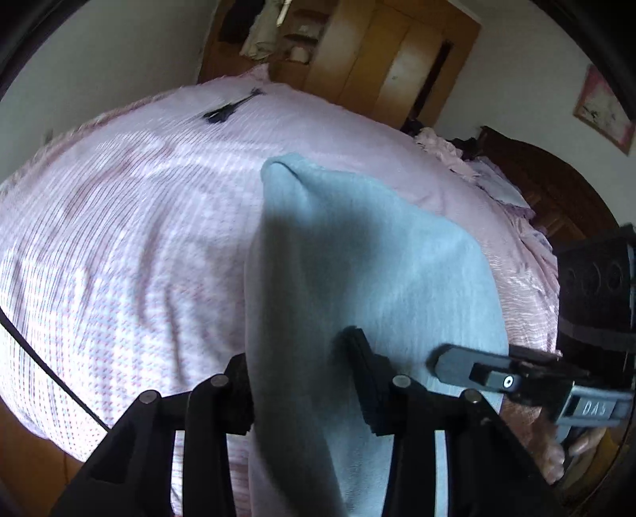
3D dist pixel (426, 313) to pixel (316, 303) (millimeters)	61
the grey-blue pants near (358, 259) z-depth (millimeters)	125
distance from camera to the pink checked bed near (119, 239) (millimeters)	182
